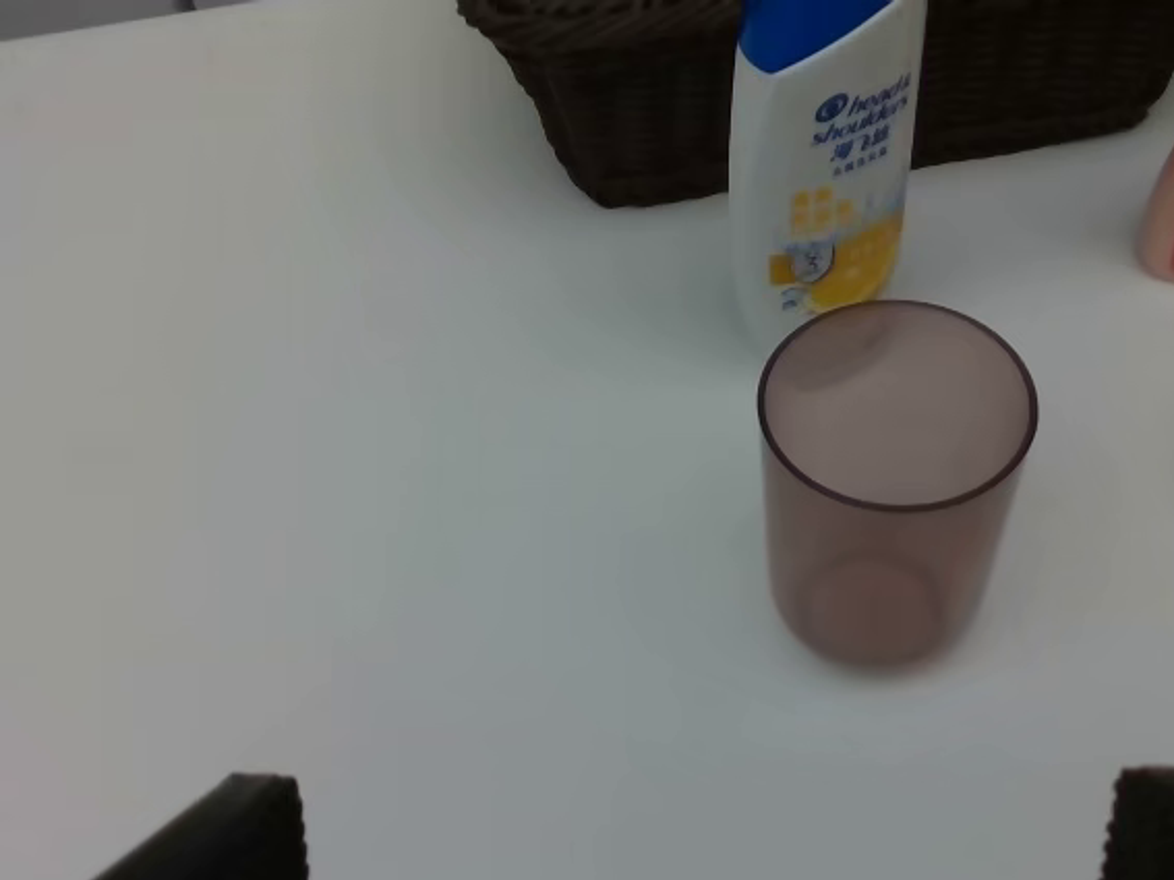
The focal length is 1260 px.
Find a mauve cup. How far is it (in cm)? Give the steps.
Pixel: (899, 408)
Endpoints: (897, 301), (897, 663)
Size in the image = 663 - 301 = 362 px
Real size: about 10.7 cm
Distance = focal length * real size / size in the image = 1260 * 10.7 / 362 = 37.2 cm
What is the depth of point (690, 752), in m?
0.377
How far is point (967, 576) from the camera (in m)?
0.340
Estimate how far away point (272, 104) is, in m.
0.568
